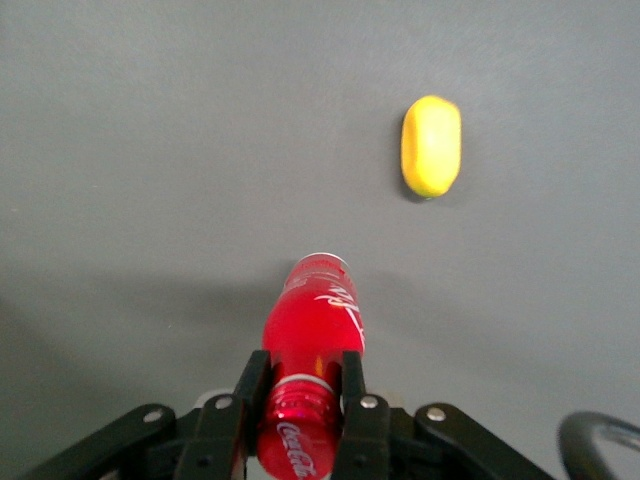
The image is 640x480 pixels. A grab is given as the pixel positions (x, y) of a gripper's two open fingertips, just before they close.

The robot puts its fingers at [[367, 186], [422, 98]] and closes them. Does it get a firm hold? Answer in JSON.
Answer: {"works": false, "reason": "finger_hits_object"}

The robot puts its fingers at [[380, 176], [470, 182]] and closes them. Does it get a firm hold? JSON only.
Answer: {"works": true}

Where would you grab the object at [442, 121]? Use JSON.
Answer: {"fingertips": [[390, 149], [463, 149]]}

